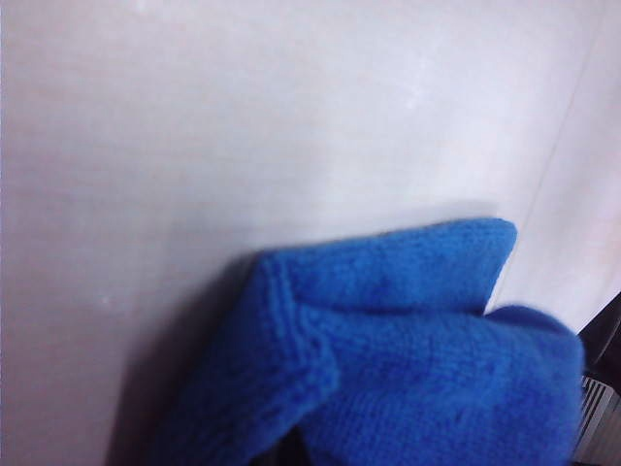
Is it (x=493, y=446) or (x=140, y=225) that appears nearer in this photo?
(x=140, y=225)

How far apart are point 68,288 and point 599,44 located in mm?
224

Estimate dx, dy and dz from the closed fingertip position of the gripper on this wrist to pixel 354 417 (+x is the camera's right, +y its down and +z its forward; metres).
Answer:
(0.017, 0.003, 0.004)

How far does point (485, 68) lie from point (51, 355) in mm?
122

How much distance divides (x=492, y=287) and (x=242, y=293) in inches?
4.44

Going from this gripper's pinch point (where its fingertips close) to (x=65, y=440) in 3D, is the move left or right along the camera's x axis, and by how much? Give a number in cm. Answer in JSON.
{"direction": "left", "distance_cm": 2.9}

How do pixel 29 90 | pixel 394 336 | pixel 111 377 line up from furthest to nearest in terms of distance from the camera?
pixel 394 336 → pixel 111 377 → pixel 29 90

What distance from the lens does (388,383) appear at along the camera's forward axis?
9.9 cm

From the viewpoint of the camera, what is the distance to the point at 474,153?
13.8 centimetres

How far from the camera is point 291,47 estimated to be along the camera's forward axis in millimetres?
72

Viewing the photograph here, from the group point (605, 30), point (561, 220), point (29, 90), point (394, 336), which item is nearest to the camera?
point (29, 90)

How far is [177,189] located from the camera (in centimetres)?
6.6

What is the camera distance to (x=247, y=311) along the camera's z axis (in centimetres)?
8.0

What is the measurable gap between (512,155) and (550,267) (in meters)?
0.140

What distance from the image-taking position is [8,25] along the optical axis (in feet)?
0.148

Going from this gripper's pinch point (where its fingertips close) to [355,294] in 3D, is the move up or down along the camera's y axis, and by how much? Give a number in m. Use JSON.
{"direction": "up", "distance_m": 0.024}

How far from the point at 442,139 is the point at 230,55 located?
0.237ft

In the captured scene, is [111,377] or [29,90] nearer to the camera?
[29,90]

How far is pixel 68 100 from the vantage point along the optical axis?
0.052 metres

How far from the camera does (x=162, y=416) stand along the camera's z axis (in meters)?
0.081

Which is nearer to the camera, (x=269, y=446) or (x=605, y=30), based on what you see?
(x=269, y=446)

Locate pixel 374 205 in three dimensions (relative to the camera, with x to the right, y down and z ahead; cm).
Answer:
(1.3, -0.7, 10.6)

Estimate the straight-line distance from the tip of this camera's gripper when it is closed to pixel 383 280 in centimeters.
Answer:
3.9

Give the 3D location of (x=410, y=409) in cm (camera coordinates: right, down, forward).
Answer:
(2.2, 4.1, 10.5)

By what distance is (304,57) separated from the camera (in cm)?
7.5

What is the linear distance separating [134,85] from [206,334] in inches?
1.77

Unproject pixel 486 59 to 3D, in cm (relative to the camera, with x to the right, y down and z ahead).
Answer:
(4.6, -4.8, 12.2)
